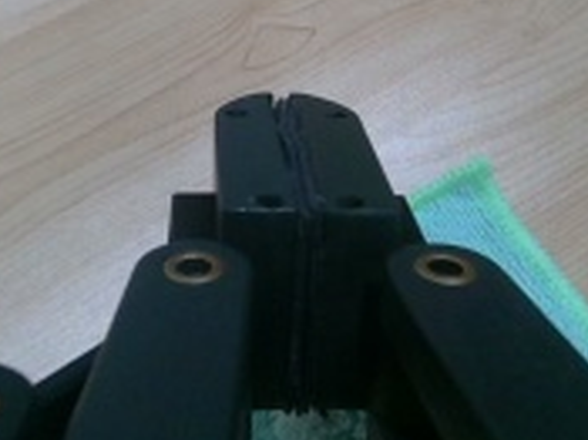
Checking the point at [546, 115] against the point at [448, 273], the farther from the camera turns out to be the point at [546, 115].
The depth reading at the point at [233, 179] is 10 centimeters.
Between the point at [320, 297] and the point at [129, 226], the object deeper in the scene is the point at [129, 226].
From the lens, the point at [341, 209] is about 9 centimeters away.
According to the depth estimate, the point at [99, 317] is 20 centimeters from the camera.
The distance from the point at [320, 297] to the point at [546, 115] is 19 centimeters.
